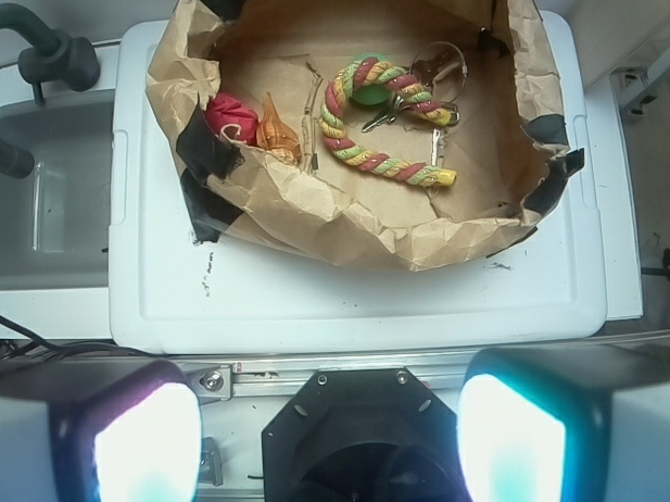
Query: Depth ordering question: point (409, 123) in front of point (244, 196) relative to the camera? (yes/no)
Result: no
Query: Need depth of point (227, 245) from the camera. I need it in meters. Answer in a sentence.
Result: The distance from the camera to point (227, 245) is 0.297 m.
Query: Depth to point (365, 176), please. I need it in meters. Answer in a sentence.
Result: From the look of it, point (365, 176) is 0.304 m from the camera.
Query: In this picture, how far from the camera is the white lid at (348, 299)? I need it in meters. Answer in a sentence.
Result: The estimated depth of the white lid at (348, 299) from the camera is 0.295 m.
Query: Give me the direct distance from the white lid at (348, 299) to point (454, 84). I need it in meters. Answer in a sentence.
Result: From the white lid at (348, 299) to point (454, 84) it is 0.206 m.
